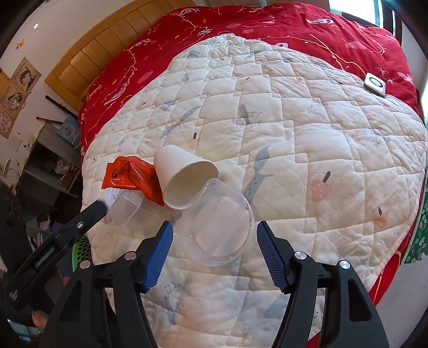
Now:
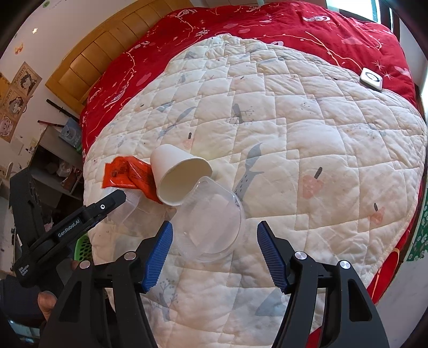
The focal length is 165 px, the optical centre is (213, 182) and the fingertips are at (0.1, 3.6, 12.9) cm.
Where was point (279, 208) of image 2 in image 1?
[289, 211]
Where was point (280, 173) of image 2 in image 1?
[290, 177]
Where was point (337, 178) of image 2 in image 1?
[344, 183]
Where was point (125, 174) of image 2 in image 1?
[125, 174]
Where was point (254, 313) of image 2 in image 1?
[263, 315]
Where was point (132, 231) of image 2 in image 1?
[135, 232]
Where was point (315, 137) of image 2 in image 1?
[322, 142]
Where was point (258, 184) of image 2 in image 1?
[267, 187]
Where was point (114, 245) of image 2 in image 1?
[115, 246]
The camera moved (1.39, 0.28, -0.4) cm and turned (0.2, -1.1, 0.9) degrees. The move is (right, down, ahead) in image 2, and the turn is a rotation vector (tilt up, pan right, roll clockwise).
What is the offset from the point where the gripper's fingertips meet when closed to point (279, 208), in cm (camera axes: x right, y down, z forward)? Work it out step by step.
Match in image 1: (289, 211)
Lens distortion: too large to triangulate
Depth ≈ 16.3 cm
Right of the camera ≈ 7.0 cm
Down from the camera ≈ 2.8 cm
Offset = (right, down, depth) - fingertips = (7.0, 2.8, 16.3) - (0.1, 3.6, 12.9) = (6.9, -0.8, 3.4) cm
Between the fingers? no
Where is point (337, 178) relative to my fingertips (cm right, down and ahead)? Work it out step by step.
Match in image 1: (344, 183)
Lens distortion: too large to triangulate
Depth ≈ 14.3 cm
Right of the camera ≈ 13.5 cm
Down from the camera ≈ -0.4 cm
Offset = (right, down, depth) - fingertips = (13.5, -0.4, 14.3) - (0.1, 3.6, 12.9) = (13.4, -4.0, 1.4) cm
Between the fingers? no
